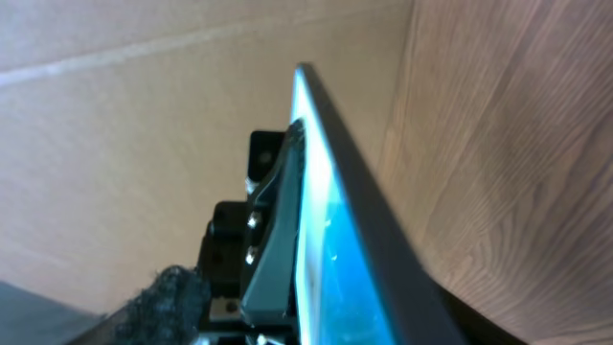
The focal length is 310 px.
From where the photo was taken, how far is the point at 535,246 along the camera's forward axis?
33.4 centimetres

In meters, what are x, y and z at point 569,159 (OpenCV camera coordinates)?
(0.232, -0.010, 0.269)

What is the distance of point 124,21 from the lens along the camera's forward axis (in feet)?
1.021

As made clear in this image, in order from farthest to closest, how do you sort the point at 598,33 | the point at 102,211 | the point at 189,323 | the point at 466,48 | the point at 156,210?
the point at 156,210, the point at 102,211, the point at 466,48, the point at 598,33, the point at 189,323

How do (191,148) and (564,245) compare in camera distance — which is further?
(191,148)

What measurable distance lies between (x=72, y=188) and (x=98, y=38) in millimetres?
235

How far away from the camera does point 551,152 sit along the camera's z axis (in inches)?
11.17

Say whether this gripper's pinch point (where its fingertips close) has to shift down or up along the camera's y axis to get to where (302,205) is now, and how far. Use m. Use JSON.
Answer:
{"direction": "up", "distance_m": 0.021}

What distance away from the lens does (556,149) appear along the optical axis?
278 mm

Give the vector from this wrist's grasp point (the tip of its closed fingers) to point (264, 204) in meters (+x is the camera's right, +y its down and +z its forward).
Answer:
(-0.019, -0.018, 0.059)

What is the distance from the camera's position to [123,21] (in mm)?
311

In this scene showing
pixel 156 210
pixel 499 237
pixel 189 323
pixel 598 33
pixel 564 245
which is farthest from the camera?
pixel 156 210

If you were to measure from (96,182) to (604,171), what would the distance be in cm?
57.6

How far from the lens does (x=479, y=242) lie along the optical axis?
1.386ft

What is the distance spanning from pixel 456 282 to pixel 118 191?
559mm

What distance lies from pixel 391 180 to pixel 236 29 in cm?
41.9

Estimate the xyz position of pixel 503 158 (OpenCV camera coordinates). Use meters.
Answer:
(0.219, -0.013, 0.339)

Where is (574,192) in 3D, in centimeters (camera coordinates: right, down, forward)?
(24.1, 1.9, 27.5)

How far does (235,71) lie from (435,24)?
253 mm

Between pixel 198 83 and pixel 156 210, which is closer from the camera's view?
pixel 198 83

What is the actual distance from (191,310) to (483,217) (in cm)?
40.9

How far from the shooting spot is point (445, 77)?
0.386 meters

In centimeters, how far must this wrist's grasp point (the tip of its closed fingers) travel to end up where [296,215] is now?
3.3

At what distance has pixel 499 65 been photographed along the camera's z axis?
1.007ft

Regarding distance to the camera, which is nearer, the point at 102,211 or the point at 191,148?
the point at 191,148

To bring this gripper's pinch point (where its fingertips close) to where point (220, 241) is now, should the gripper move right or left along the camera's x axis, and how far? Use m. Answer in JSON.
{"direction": "left", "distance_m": 0.047}

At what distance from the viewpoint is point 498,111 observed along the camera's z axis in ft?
1.068
